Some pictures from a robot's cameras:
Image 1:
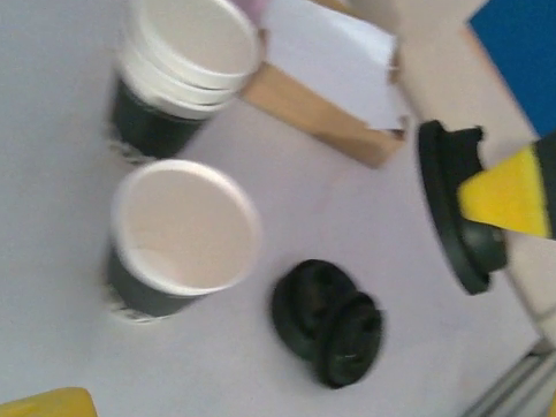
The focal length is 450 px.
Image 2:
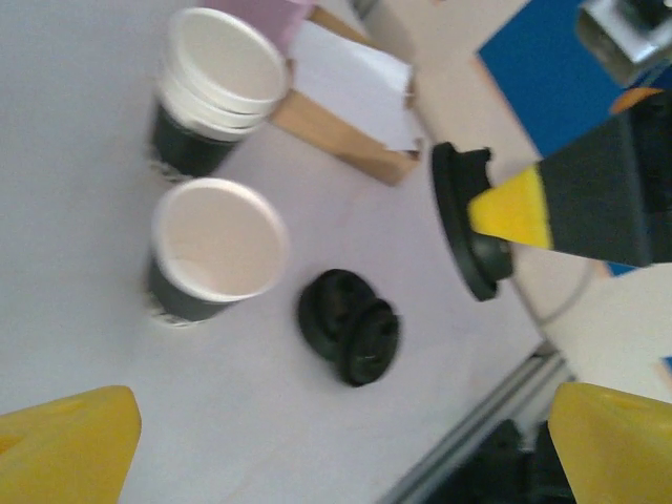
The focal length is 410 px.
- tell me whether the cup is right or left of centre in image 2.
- Left
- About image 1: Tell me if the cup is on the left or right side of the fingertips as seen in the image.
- Left
